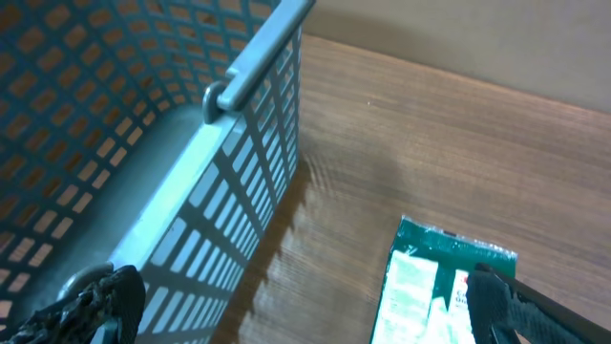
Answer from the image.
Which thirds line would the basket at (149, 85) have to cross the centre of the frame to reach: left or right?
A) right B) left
A
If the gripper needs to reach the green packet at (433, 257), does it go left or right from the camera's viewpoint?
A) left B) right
B
